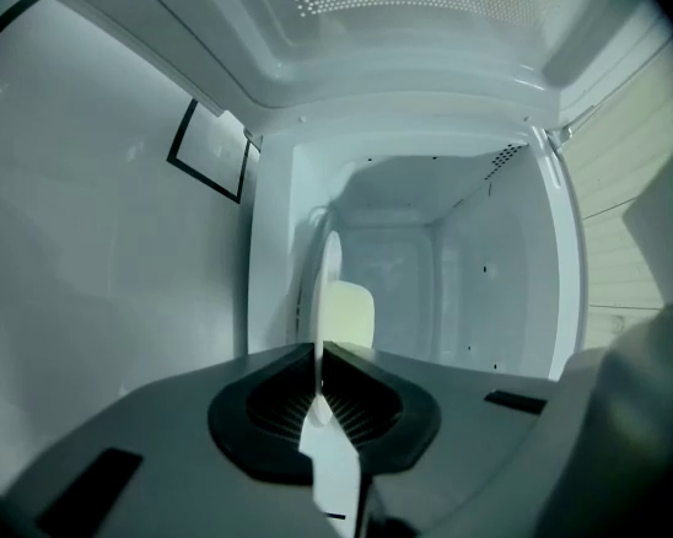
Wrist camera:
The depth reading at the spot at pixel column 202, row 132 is 3.3 inches.
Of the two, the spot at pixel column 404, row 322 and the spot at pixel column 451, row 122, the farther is the spot at pixel column 404, row 322.
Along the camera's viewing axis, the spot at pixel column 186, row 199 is 3.3 inches out.
